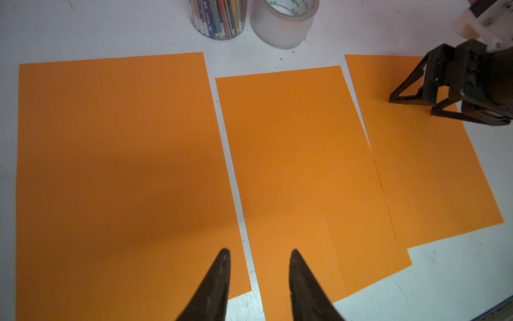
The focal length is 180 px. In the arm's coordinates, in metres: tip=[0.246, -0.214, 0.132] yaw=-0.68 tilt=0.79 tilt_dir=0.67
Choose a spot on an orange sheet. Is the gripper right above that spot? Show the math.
Orange sheet: at (127, 218)
Spot straight below the gripper: (234, 236)
Error right in the picture ≈ -0.115 m
Error up in the picture ≈ 0.019 m
Picture right, in the arm's axes = (cos(yaw), sin(yaw)) = (cos(-0.68), sin(-0.68)) = (0.778, -0.629)
Picture up, in the arm's axes = (-sin(yaw), cos(yaw)) = (0.629, 0.778)
Move = error right · picture right + error up · picture up = -0.115 · (0.778, -0.629) + 0.019 · (0.629, 0.778) = (-0.078, 0.087) m
New position = tip + move = (0.246, -0.214) + (-0.078, 0.087) = (0.168, -0.127) m
Length of the move = √((-0.078)² + 0.087²) = 0.117 m
Lined up (within 0.02 m)? 0.117 ≥ 0.02, so no
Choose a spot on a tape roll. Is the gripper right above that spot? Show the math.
Tape roll: at (282, 19)
Spot straight below the gripper: (234, 236)
Error right in the picture ≈ 0.050 m
Error up in the picture ≈ 0.266 m
Picture right, in the arm's axes = (cos(yaw), sin(yaw)) = (cos(-0.68), sin(-0.68)) = (0.778, -0.629)
Picture up, in the arm's axes = (-sin(yaw), cos(yaw)) = (0.629, 0.778)
Move = error right · picture right + error up · picture up = 0.050 · (0.778, -0.629) + 0.266 · (0.629, 0.778) = (0.206, 0.175) m
New position = tip + move = (0.246, -0.214) + (0.206, 0.175) = (0.452, -0.039) m
Length of the move = √(0.206² + 0.175²) = 0.270 m
Lined up (within 0.02 m)? 0.270 ≥ 0.02, so no
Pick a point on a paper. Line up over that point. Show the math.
Paper: at (314, 205)
Spot straight below the gripper: (234, 236)
Error right in the picture ≈ 0.102 m
Error up in the picture ≈ 0.033 m
Picture right, in the arm's axes = (cos(yaw), sin(yaw)) = (cos(-0.68), sin(-0.68)) = (0.778, -0.629)
Picture up, in the arm's axes = (-sin(yaw), cos(yaw)) = (0.629, 0.778)
Move = error right · picture right + error up · picture up = 0.102 · (0.778, -0.629) + 0.033 · (0.629, 0.778) = (0.100, -0.038) m
New position = tip + move = (0.246, -0.214) + (0.100, -0.038) = (0.346, -0.252) m
Length of the move = √(0.100² + (-0.038)²) = 0.107 m
Already lined up (within 0.02 m)? 0.107 ≥ 0.02, so no
